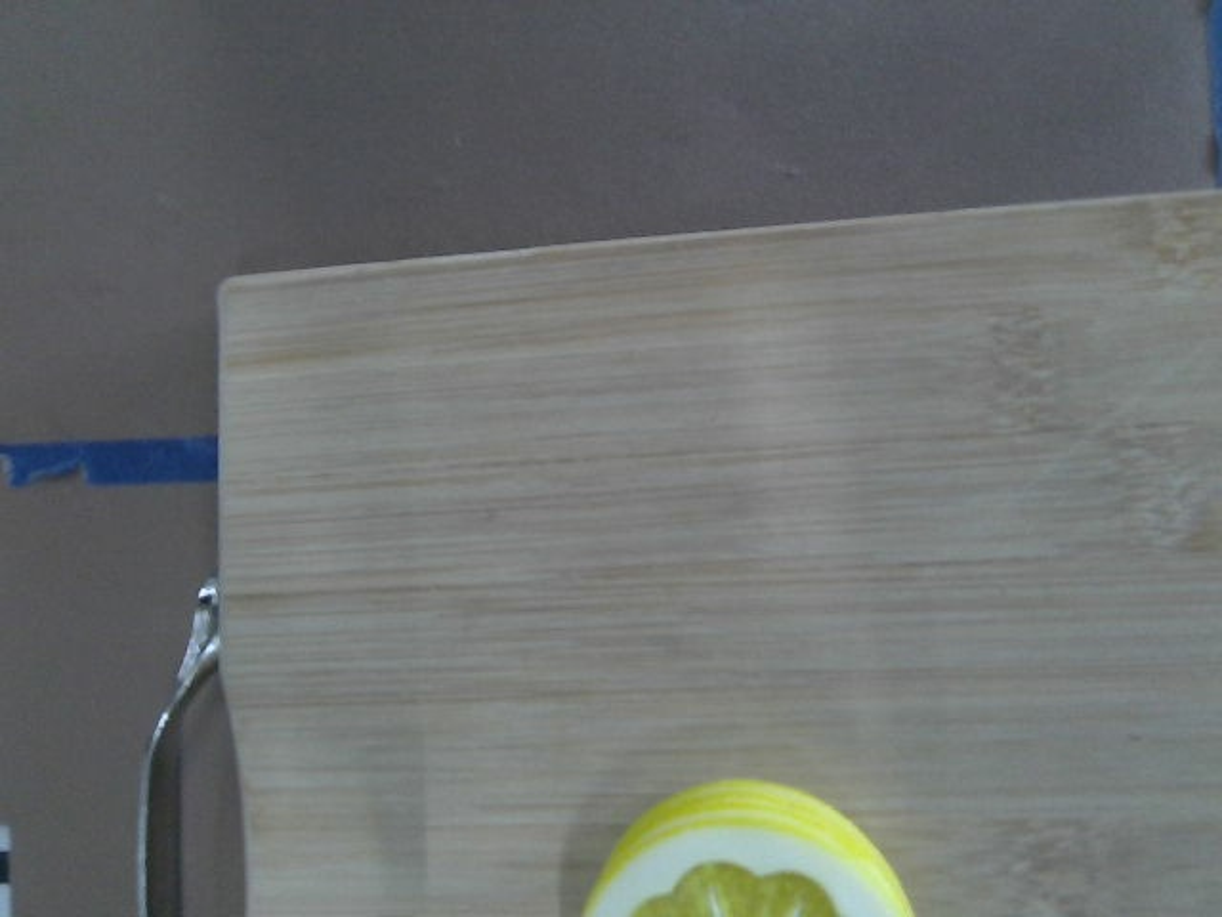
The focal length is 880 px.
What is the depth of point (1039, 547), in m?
0.17
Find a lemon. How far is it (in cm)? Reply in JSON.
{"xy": [732, 849], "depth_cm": 14.5}
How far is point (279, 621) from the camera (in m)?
0.18
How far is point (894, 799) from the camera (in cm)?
16.6
